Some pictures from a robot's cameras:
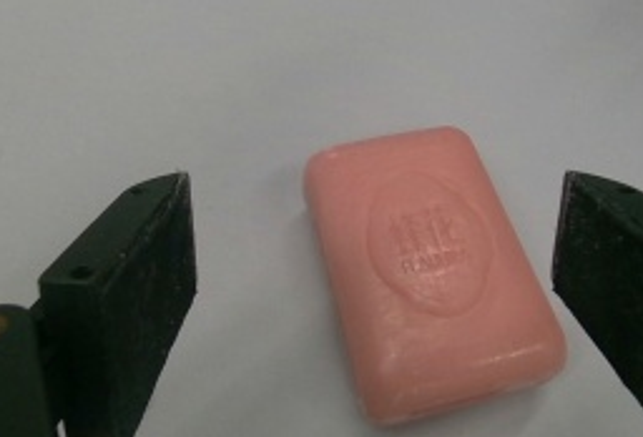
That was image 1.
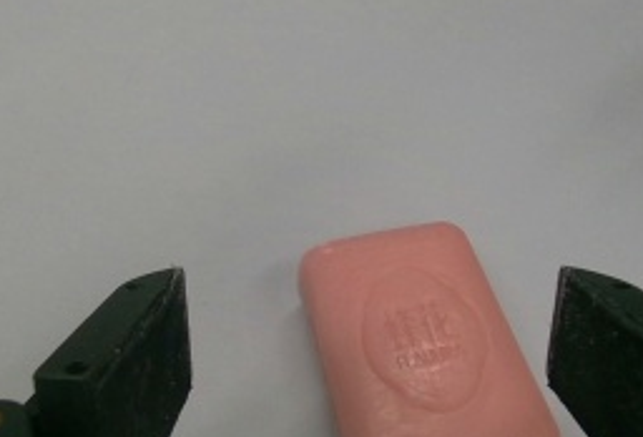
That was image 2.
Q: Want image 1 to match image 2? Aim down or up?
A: up
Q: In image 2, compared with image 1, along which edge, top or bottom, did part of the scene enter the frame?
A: top
